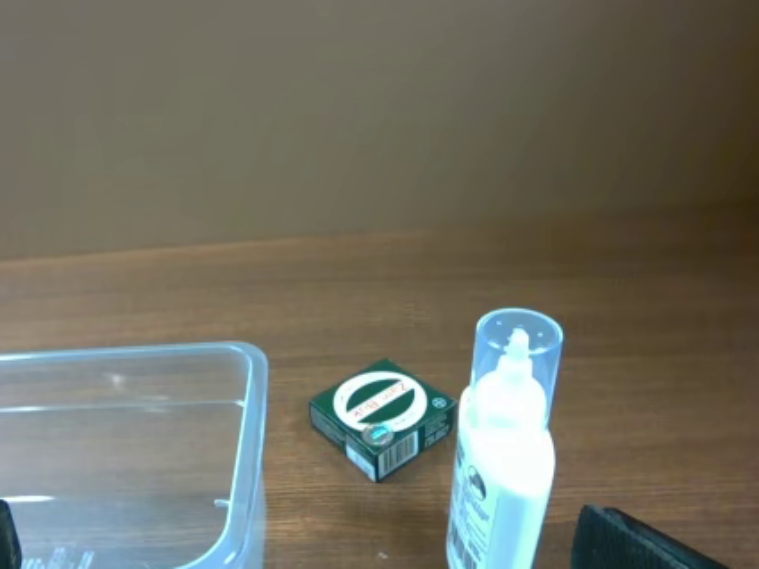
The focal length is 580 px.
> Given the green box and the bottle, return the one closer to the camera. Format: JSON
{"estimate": "bottle"}
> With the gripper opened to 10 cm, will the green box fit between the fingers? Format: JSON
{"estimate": true}
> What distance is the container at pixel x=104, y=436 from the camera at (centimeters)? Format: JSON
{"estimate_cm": 38.2}
